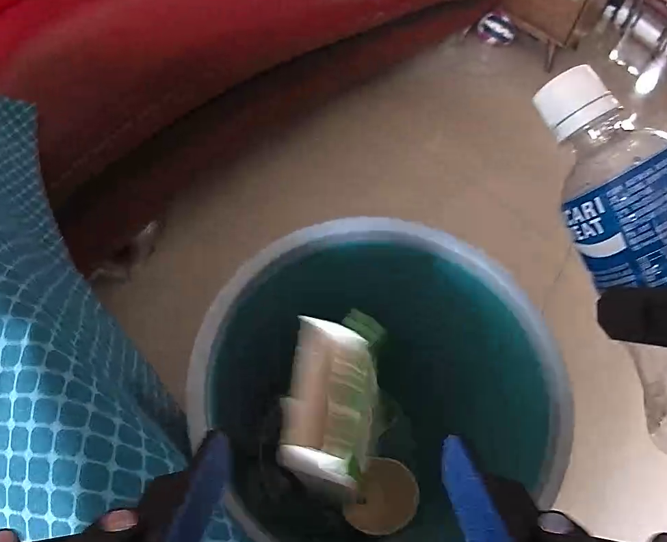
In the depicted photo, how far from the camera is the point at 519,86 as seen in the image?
1.32m

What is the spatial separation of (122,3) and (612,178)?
668mm

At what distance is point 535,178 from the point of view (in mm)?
1027

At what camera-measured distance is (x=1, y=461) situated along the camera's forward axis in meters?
0.11

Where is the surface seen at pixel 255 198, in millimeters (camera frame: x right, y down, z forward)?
(-155, -148, 830)

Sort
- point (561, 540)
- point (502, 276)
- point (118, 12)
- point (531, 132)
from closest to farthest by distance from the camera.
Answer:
point (561, 540), point (502, 276), point (118, 12), point (531, 132)

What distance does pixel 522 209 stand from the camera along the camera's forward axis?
0.95 meters

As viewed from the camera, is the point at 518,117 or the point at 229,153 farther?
the point at 518,117

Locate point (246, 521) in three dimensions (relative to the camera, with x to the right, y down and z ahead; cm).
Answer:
(-4.3, 11.9, 17.4)

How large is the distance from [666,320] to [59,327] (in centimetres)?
23.7

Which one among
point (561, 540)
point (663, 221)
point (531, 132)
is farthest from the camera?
point (531, 132)

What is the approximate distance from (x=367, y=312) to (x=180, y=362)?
0.42 meters

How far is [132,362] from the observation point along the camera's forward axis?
0.24m

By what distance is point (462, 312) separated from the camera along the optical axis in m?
0.31

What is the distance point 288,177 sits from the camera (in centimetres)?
87.3

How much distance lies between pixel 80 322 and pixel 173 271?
547mm

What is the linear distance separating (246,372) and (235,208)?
1.917 feet

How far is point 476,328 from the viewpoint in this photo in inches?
11.99

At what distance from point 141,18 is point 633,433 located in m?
1.14

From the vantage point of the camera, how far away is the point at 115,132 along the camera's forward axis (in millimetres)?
439

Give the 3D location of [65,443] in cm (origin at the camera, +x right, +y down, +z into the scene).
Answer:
(-9.6, 5.8, 11.8)

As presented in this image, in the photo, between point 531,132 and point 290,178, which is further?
point 531,132

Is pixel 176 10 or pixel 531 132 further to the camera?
pixel 531 132
